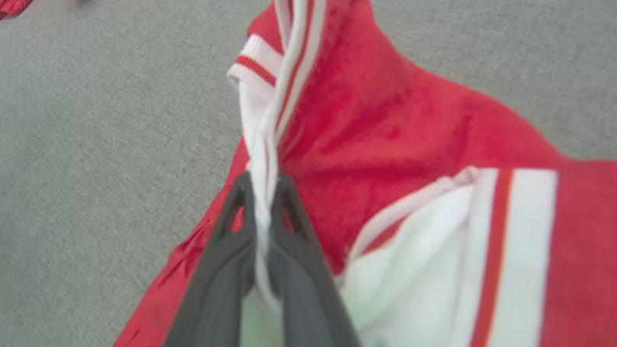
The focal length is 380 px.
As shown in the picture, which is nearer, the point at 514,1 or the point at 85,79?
the point at 514,1

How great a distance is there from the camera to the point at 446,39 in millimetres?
198

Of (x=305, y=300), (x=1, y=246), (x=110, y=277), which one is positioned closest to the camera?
(x=305, y=300)

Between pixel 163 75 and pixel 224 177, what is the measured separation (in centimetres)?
9.7

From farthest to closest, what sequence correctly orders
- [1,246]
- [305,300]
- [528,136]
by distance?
[1,246]
[528,136]
[305,300]

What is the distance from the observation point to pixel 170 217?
7.50 inches

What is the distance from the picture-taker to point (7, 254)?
21.1 centimetres

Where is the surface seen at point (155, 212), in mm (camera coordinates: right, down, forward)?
(-82, 21, 194)

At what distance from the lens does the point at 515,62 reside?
0.598 feet

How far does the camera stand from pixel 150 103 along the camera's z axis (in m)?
0.230

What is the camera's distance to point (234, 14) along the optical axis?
0.249 metres

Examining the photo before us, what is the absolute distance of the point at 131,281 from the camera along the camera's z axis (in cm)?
18.1

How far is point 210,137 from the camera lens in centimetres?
20.5

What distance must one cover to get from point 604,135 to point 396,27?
0.354 feet

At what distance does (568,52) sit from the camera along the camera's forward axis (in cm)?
17.9

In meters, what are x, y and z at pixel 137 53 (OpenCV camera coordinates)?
(-0.124, -0.087, 0.259)

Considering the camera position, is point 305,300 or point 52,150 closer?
point 305,300

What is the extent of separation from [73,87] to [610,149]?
31.6 cm

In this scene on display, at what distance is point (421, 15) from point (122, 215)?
0.649 ft

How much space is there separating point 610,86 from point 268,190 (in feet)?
0.524

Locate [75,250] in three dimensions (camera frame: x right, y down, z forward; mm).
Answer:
(-131, 43, 199)

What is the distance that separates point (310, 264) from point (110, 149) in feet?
0.642

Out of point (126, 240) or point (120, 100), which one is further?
point (120, 100)
